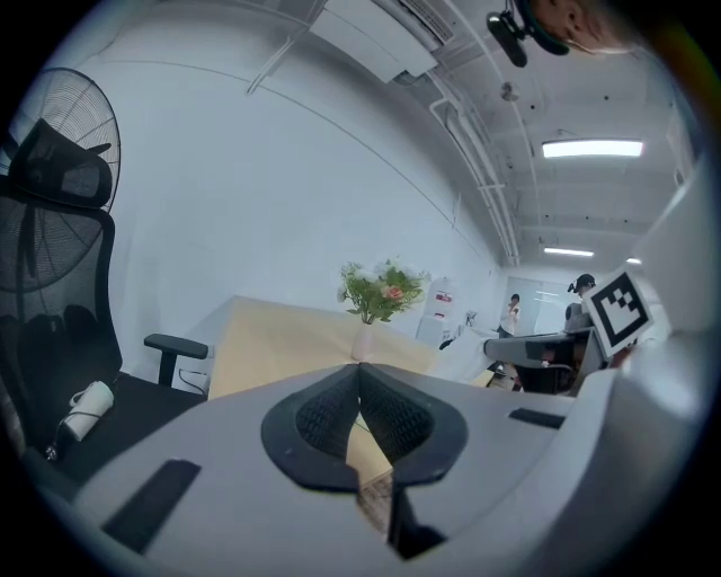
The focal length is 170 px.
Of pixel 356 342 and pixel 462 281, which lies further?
pixel 462 281

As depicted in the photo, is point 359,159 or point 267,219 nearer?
point 267,219

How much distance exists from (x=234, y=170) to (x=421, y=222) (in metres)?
1.66

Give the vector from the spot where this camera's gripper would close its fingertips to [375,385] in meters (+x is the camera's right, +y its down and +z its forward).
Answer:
(0.001, 0.004, -0.023)

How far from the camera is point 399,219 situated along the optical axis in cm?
147.0

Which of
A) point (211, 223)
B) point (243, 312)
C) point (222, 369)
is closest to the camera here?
point (222, 369)

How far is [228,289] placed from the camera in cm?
80.3

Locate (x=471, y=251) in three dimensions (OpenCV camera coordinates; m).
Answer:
(1.955, -0.574, 2.620)

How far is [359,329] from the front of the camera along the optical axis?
1.754 feet

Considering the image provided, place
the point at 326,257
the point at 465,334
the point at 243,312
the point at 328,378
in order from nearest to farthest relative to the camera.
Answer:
the point at 328,378 → the point at 465,334 → the point at 243,312 → the point at 326,257

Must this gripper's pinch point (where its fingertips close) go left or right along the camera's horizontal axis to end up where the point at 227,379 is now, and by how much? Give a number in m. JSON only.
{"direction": "left", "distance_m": 0.257}

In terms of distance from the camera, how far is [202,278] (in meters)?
0.72

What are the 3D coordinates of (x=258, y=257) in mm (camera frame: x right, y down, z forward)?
(-572, -155, 879)

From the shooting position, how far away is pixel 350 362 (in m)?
0.49

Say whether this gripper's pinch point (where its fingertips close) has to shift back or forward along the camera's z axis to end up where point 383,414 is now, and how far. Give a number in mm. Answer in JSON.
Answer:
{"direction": "back", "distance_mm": 32}

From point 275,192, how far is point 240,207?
222 mm

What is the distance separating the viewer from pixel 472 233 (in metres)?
2.59

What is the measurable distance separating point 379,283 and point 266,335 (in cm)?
39.6

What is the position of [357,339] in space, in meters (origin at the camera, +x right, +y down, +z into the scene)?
(-0.005, 0.177, 0.529)

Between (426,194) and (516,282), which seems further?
(516,282)

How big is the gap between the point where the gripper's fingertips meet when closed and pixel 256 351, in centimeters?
41.0

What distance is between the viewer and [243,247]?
82.4 centimetres

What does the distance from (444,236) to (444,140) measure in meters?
1.48

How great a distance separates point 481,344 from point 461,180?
9.937ft

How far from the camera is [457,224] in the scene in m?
2.19

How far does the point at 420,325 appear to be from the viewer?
191.1 cm

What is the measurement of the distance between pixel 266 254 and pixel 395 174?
130.5 centimetres
